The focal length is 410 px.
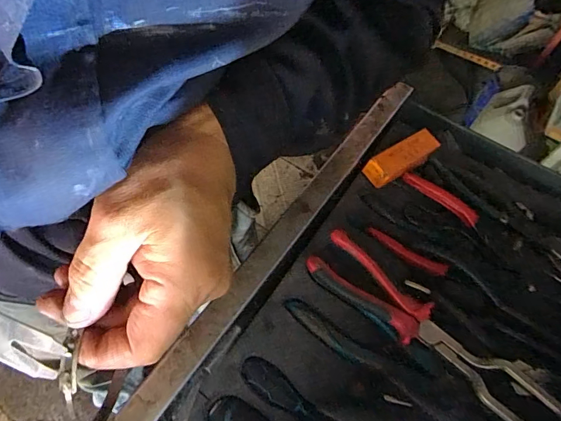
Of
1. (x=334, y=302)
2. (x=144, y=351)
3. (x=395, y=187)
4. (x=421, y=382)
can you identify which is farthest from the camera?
(x=395, y=187)

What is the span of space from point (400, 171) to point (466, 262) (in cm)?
10.8

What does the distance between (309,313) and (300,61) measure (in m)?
0.204

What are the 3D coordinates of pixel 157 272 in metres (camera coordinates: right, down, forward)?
(-0.060, 0.030, 0.194)

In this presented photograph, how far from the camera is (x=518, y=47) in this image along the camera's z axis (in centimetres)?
193.6

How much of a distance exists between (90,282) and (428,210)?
1.055ft

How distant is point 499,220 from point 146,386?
0.349m

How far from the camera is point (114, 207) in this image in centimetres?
19.5

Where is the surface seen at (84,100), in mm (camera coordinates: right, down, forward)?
(-82, -46, 164)

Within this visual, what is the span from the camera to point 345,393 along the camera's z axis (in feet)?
1.049

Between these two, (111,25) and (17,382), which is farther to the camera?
(17,382)

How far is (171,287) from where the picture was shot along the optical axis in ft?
0.632

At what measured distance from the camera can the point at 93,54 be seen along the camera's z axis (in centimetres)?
17.2

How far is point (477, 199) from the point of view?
0.415m

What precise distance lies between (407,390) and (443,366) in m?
0.034

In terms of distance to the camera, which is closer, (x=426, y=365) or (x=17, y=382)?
(x=426, y=365)

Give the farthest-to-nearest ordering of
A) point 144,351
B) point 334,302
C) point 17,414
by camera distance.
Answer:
1. point 17,414
2. point 334,302
3. point 144,351

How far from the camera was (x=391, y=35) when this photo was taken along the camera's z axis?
26.8cm

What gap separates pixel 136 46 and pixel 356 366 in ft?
0.912

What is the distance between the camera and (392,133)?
463 millimetres

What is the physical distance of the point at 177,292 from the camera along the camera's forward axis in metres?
0.194

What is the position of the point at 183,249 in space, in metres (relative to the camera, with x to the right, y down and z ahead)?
(-0.047, 0.019, 0.194)

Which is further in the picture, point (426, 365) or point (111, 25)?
point (426, 365)
